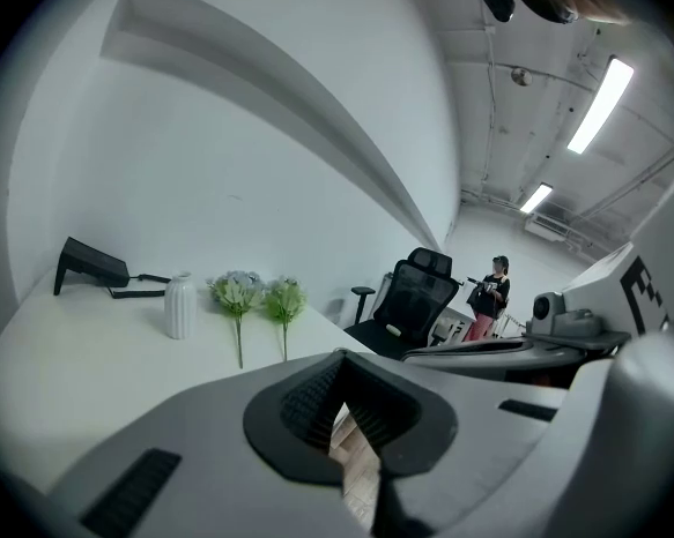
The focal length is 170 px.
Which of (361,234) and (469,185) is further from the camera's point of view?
(469,185)

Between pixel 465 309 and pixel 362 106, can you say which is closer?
pixel 362 106

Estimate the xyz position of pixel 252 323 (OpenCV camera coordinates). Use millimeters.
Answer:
(-209, 136, 400)

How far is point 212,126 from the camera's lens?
37.0 centimetres

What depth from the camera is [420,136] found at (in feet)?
3.29

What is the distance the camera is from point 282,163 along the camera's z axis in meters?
0.60

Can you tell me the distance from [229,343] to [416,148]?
145.5 cm

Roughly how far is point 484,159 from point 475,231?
1.91 metres

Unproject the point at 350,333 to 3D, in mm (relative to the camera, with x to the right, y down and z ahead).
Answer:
(91, 431, 1127)

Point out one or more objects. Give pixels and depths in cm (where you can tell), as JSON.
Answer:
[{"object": "flowers", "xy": [239, 292], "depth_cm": 40.9}, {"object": "person", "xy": [491, 288]}, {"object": "vase", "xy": [180, 306]}]

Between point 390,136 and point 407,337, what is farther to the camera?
point 407,337

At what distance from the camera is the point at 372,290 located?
122.2cm

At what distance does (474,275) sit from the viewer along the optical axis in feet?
11.29

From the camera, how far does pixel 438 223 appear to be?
2369 millimetres

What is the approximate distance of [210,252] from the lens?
20.82 inches

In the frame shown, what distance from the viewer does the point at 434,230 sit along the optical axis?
223.4 cm

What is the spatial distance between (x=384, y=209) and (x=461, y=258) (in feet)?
11.52

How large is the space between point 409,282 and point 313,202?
95.9 cm
